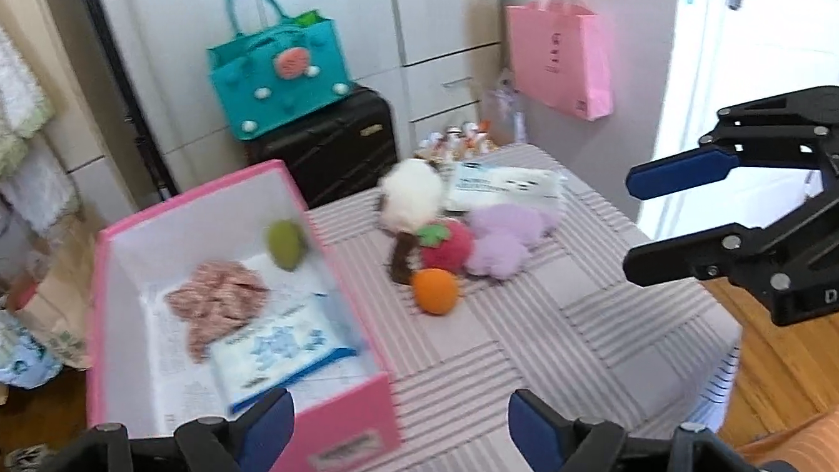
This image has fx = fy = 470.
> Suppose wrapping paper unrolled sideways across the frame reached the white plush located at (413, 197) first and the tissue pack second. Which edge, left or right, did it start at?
Right.
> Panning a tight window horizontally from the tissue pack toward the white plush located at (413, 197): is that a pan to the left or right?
Right.
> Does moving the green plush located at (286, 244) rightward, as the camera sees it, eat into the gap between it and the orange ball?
Yes.
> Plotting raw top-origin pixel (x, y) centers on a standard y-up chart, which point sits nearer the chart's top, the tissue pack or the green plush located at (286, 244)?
The tissue pack.
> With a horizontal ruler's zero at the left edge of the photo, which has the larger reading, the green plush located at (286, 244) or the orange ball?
The orange ball.
